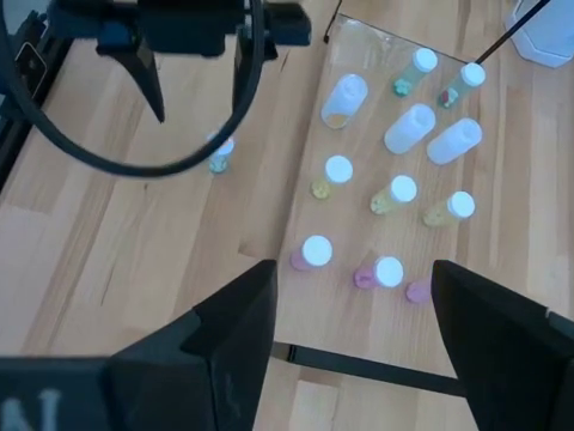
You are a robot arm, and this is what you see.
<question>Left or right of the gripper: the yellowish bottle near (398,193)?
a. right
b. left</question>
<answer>a. right</answer>
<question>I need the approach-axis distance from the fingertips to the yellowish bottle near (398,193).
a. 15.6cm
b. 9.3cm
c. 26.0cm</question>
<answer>c. 26.0cm</answer>
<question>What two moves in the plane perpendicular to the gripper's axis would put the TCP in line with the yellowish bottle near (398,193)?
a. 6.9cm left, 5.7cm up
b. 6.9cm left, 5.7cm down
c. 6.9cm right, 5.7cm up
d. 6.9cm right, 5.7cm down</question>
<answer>d. 6.9cm right, 5.7cm down</answer>
